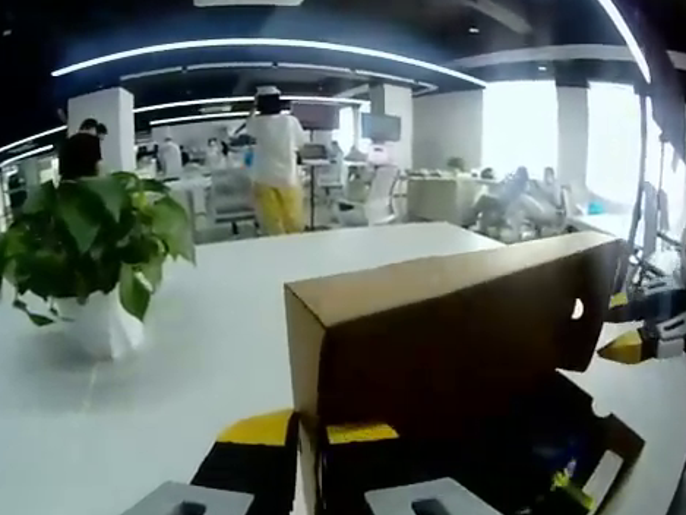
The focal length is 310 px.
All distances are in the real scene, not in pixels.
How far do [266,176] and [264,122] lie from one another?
48.6cm

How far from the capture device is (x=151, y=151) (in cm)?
501.4

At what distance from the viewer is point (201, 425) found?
295mm

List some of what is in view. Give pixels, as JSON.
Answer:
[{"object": "brown cardboard lid", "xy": [452, 319]}]

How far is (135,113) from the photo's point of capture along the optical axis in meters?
4.684

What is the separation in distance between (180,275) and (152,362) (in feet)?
1.150

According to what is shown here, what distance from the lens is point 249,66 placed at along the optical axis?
4308 mm

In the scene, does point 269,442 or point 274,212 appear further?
point 274,212

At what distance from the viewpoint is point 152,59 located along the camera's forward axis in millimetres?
3229

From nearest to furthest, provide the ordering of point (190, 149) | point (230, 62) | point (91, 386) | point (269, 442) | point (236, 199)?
point (269, 442) → point (91, 386) → point (236, 199) → point (230, 62) → point (190, 149)

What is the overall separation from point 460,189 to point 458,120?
222.8 cm

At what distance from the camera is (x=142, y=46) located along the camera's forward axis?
2608mm

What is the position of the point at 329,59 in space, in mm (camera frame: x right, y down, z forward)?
(-134, -3382, 4490)

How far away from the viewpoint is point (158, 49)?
8.968 ft

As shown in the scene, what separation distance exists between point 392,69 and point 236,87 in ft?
10.061

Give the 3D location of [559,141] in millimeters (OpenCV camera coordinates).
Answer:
(3434, -1834, 3709)

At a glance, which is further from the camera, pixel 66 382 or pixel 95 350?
pixel 95 350

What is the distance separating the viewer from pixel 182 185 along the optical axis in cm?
292.3
